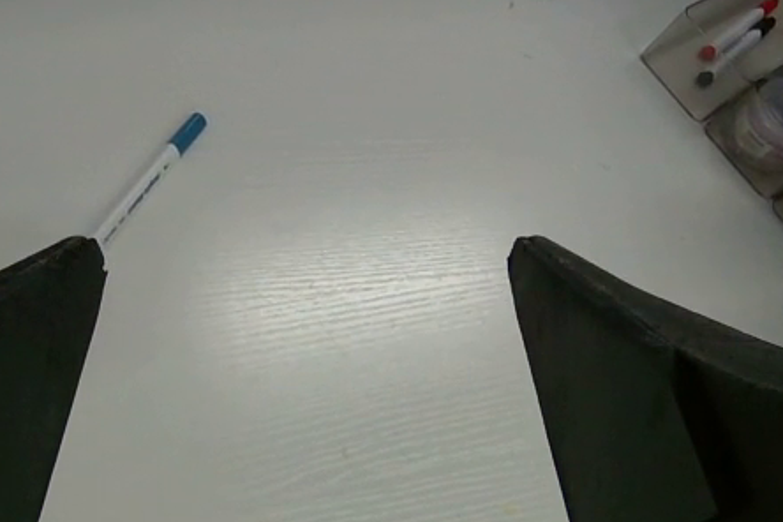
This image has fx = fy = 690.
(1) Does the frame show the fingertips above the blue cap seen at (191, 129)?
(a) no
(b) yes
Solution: a
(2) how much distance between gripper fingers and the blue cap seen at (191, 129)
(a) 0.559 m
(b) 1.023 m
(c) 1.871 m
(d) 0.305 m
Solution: d
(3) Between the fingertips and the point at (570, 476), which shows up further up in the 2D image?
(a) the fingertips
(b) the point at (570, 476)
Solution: a
